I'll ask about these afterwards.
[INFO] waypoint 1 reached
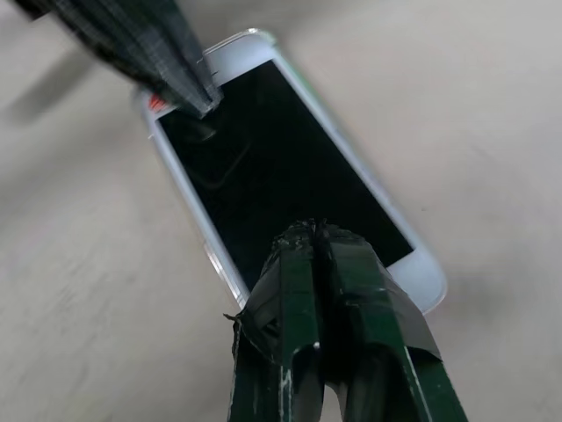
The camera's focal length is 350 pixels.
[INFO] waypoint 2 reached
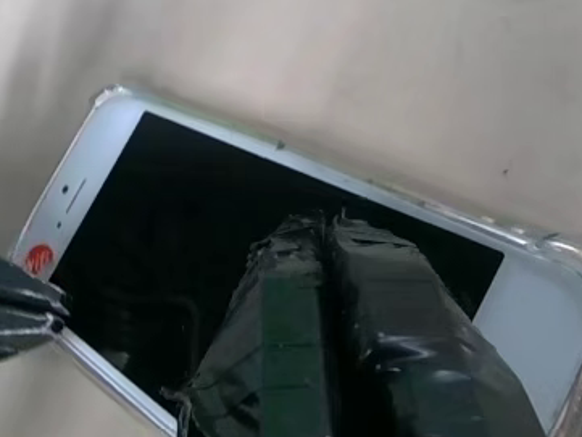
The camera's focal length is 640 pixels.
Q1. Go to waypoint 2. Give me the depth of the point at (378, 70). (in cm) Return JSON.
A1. {"estimate_cm": 12.7}

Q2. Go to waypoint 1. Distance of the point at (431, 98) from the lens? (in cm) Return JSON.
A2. {"estimate_cm": 12.1}

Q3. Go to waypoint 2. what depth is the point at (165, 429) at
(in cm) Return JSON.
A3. {"estimate_cm": 12.1}

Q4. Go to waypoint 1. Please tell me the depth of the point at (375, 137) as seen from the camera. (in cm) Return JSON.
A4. {"estimate_cm": 11.8}

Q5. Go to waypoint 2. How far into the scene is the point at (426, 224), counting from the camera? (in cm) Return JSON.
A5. {"estimate_cm": 11.2}

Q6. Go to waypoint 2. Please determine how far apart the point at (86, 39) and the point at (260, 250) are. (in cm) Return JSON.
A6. {"estimate_cm": 12.1}

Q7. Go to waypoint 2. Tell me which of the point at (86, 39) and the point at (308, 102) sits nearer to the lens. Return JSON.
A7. {"estimate": "point at (308, 102)"}

